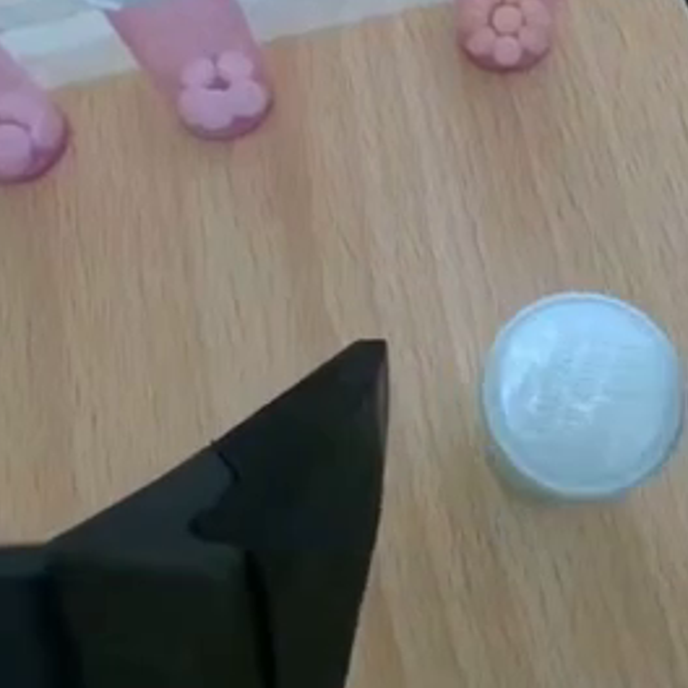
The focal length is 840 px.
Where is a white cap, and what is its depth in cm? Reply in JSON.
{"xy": [585, 392], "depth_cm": 10.7}
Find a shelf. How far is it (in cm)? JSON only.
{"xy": [142, 332], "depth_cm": 17.3}
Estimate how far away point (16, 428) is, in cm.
16.6
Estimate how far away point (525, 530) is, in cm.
15.9
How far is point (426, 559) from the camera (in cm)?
15.7
